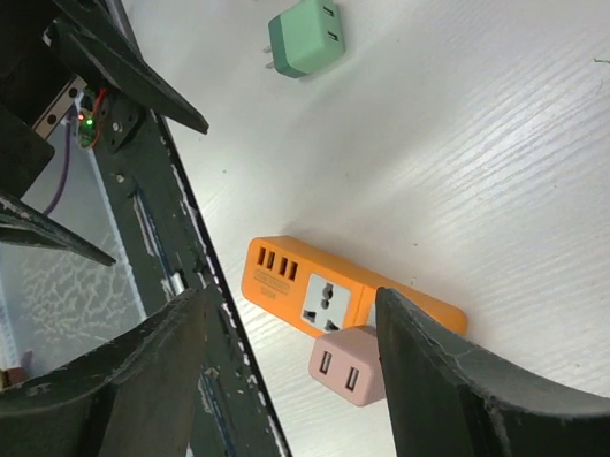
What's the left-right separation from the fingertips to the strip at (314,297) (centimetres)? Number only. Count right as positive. +1.6
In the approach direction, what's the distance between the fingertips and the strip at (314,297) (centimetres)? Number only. 9.6
